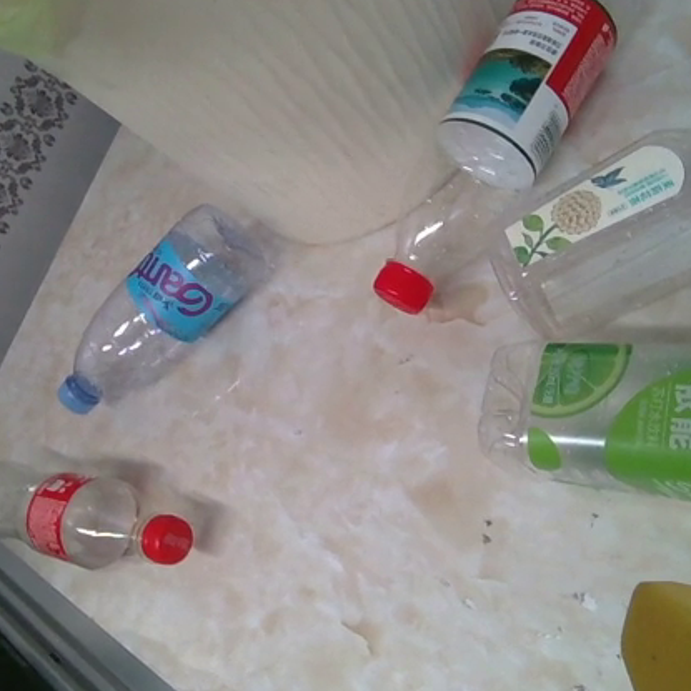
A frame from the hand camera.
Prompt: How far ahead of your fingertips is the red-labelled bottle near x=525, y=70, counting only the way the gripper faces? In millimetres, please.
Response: 312 millimetres

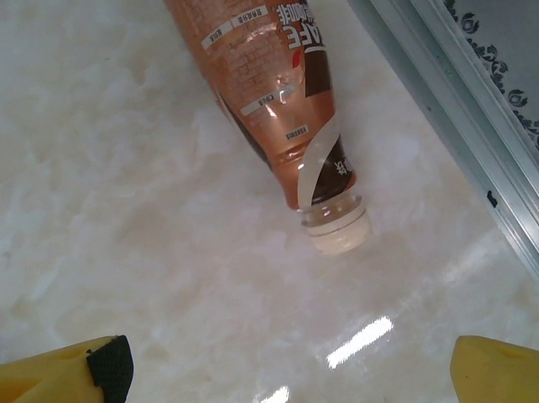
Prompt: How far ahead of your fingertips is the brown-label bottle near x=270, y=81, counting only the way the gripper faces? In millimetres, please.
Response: 92 millimetres

